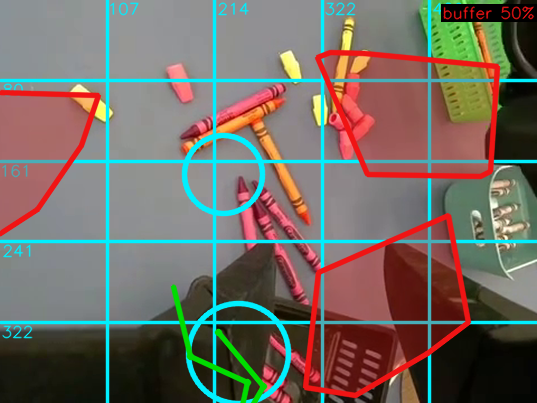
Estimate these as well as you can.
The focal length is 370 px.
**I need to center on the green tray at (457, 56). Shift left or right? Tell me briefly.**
right

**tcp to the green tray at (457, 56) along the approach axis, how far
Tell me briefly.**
About 28.1 cm.

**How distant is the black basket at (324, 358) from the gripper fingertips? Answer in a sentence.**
That's about 20.3 cm.

